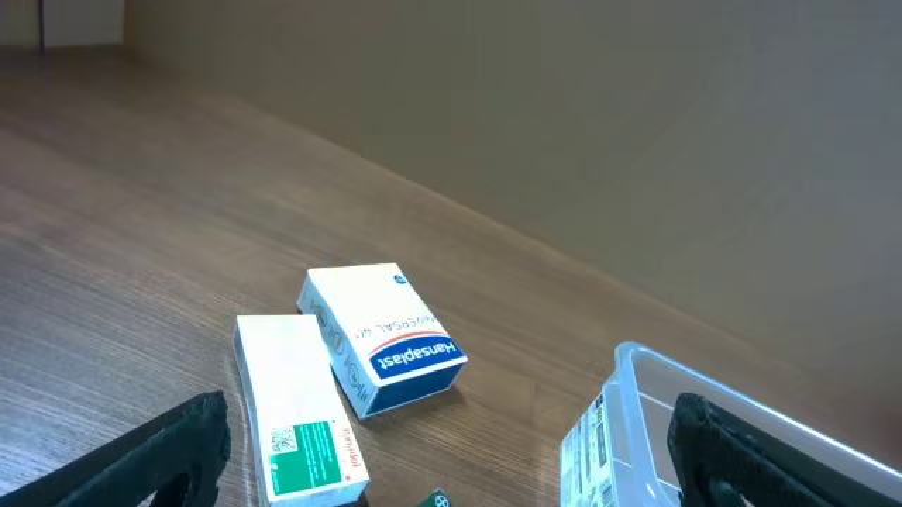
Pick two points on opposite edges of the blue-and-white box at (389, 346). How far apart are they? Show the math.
True span ≈ 11.1 cm
Endpoints: (345, 266), (418, 398)
Span in pixels = sqrt((418 - 345)^2 + (398 - 266)^2) = 151 px
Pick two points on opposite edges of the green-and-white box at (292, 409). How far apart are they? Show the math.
True span ≈ 4.8 cm
Endpoints: (248, 417), (340, 402)
Span in pixels = sqrt((340 - 248)^2 + (417 - 402)^2) = 93 px
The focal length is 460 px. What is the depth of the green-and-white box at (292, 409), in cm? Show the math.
Distance from the camera = focal length * true span / span in pixels = 460 * 4.8 / 93 = 23.7 cm
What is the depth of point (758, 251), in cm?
58.0
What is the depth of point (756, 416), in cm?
31.2
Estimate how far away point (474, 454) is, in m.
0.31
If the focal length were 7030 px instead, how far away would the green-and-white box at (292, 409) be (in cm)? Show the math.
Distance from the camera = focal length * true span / span in pixels = 7030 * 4.8 / 93 = 362.8 cm
